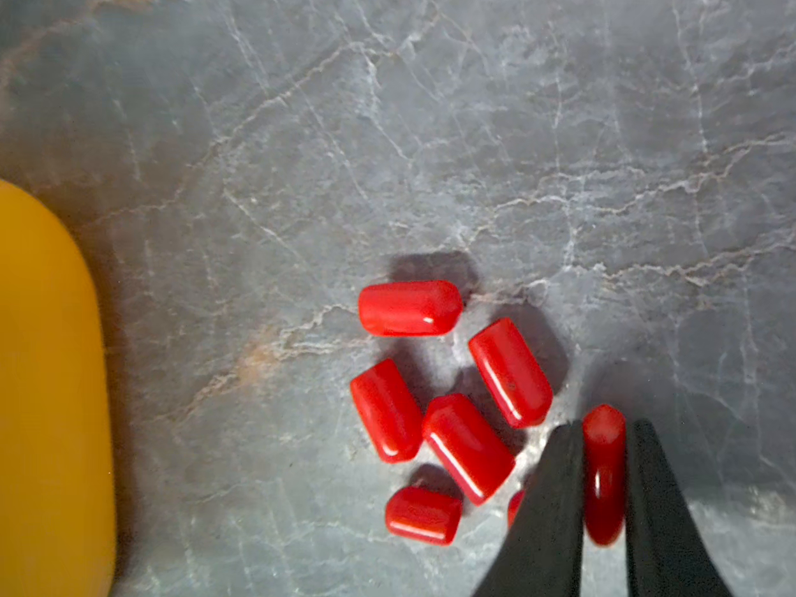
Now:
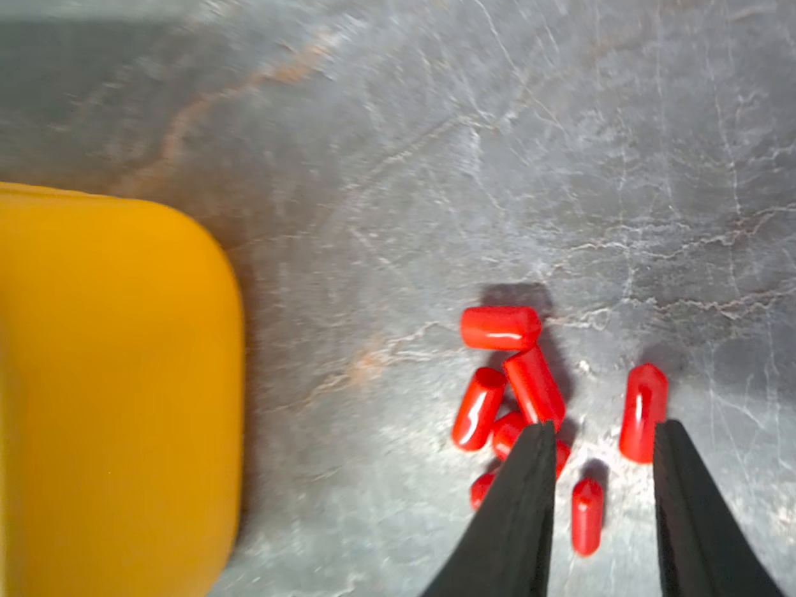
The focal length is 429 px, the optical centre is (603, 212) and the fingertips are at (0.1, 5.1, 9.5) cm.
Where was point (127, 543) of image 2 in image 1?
out of view
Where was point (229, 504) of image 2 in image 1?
[105, 534]
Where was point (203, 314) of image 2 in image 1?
[50, 307]
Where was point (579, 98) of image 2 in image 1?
[499, 10]
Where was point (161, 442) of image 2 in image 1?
out of view
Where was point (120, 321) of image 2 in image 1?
out of view
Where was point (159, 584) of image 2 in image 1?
out of view
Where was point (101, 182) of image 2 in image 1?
out of view
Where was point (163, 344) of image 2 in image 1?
out of view
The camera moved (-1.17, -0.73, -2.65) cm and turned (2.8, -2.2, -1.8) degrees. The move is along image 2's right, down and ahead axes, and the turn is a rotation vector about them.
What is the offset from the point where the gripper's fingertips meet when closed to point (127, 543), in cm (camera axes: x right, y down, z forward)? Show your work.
Same point in image 1: out of view, so can't triangulate
Estimated depth ≈ 11.6 cm
Right of the camera ≈ -12.9 cm
Down from the camera ≈ 8.4 cm
Offset = (right, down, depth) − fingertips = (-12.9, 8.4, 11.6) − (0.1, 5.1, 9.5) = (-13.0, 3.3, 2.1) cm
Between the fingers? no
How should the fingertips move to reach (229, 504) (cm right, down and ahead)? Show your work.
Same point in image 1: (105, 534)
Lens distortion: small
Without the rotation = (105, 534) rotated by (-2.8, 2.2, 1.8) degrees = (115, 537)
Shift in x = 115 − 229 = -114 px
Pixels from centre = 115 − 603 = -488 px
Depth = (focal length × move right − pixels from centre × move ahead) ÷ shift = (429 × (-1.17) − (-488) × (-2.65)) ÷ (-114) = (-501.93 − 1293.2) ÷ (-114) = -1795.13 ÷ (-114) = 15.7 cm
Right of the camera ≈ -13.7 cm
Down from the camera ≈ 10.0 cm
Offset = (right, down, depth) − fingertips = (-13.7, 10.0, 15.7) − (0.1, 5.1, 9.5) = (-13.8, 4.9, 6.2) cm
Between the fingers? no
